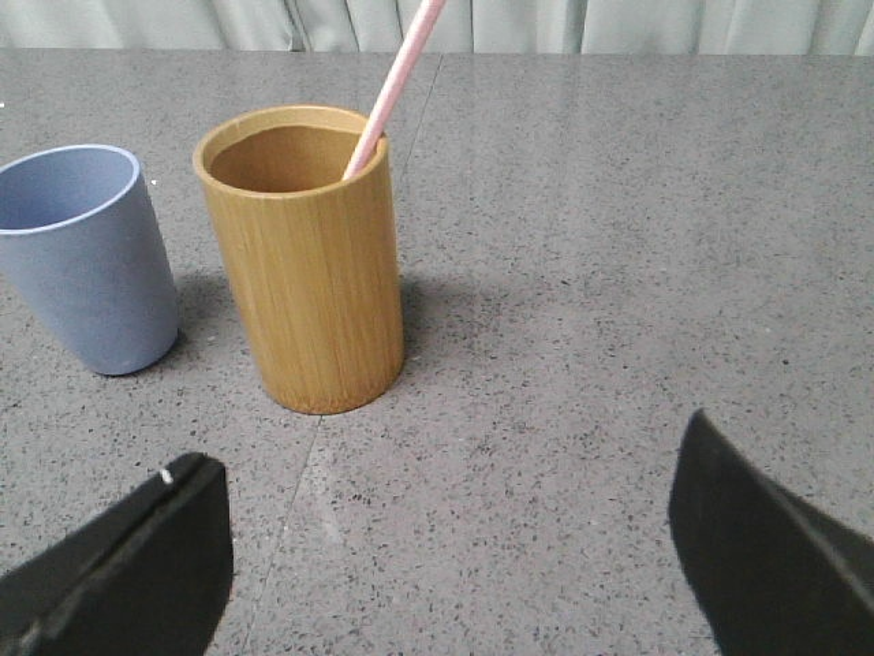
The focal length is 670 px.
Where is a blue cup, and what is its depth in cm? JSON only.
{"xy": [83, 256], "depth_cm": 30.8}
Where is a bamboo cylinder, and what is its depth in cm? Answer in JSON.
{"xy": [307, 246], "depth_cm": 27.6}
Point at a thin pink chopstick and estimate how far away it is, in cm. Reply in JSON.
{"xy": [396, 74], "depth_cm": 28.0}
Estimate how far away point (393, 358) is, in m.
0.347
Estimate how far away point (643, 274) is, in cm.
41.9
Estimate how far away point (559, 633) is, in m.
0.260
